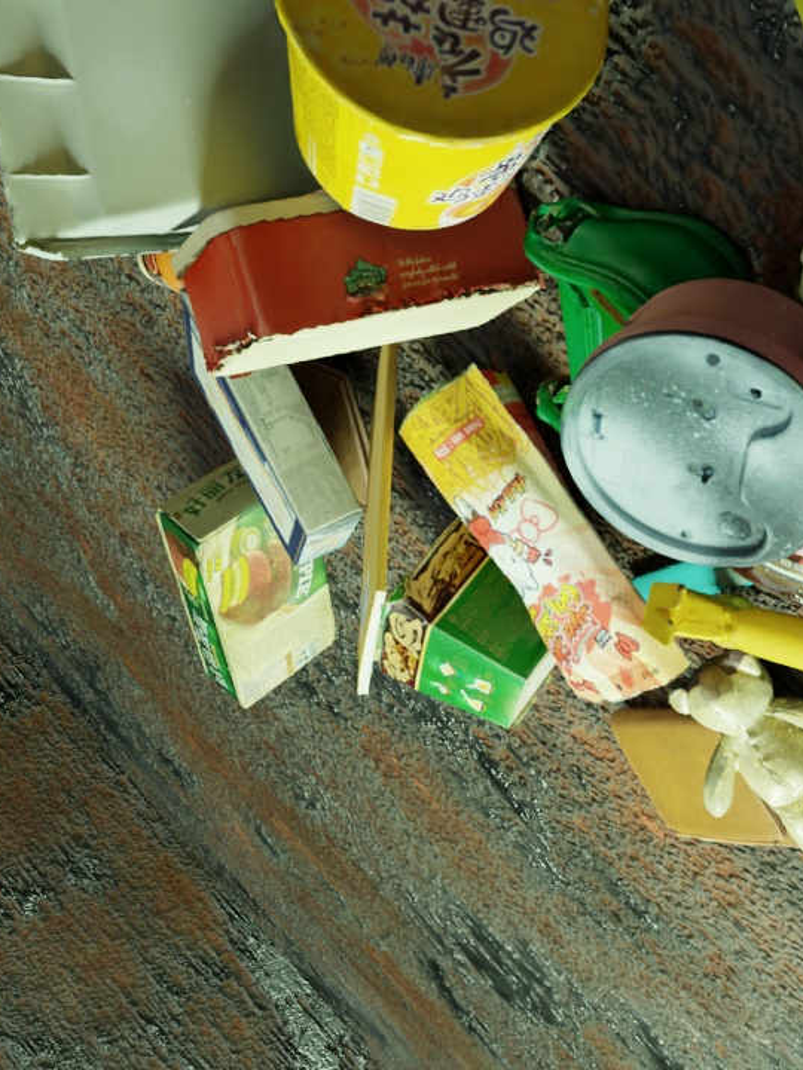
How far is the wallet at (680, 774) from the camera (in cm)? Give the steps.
Edge pixels: (613, 713), (795, 845)
Actual span: about 14.8 cm
Apparent span = sqrt((795 - 613)^2 + (845 - 713)^2) = 225 px
Focal length: about 1360 px
Distance from the camera = focal length * actual span / apparent span = 1360 * 14.8 / 225 = 89.5 cm
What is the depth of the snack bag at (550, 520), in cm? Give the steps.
Edge pixels: (430, 392), (642, 693)
Actual span: about 21.6 cm
Apparent span = sqrt((642 - 430)^2 + (693 - 392)^2) = 368 px
Distance from the camera = focal length * actual span / apparent span = 1360 * 21.6 / 368 = 79.8 cm
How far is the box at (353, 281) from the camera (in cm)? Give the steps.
Edge pixels: (180, 296), (526, 227)
Actual span: about 17.7 cm
Apparent span = sqrt((526 - 180)^2 + (296 - 227)^2) = 353 px
Distance from the camera = focal length * actual span / apparent span = 1360 * 17.7 / 353 = 68.2 cm
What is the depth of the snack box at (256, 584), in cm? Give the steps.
Edge pixels: (172, 497), (300, 669)
Actual span: about 18.7 cm
Apparent span = sqrt((300 - 172)^2 + (669 - 497)^2) = 214 px
Distance from the camera = focal length * actual span / apparent span = 1360 * 18.7 / 214 = 118.8 cm
